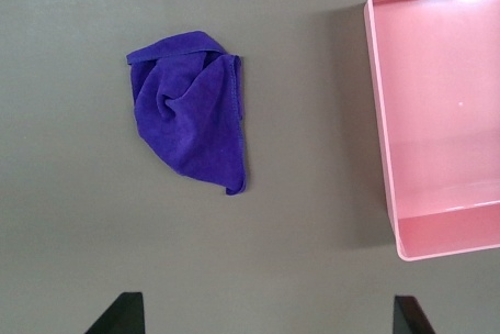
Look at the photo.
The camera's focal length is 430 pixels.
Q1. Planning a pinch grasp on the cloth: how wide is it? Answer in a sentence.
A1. The cloth is roughly 13.8 cm across.

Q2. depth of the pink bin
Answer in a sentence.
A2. The camera is separated from the pink bin by 55.3 cm.

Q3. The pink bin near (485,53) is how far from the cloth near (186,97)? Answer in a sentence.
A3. The real-world distance between the cloth near (186,97) and the pink bin near (485,53) is approximately 38.7 cm.

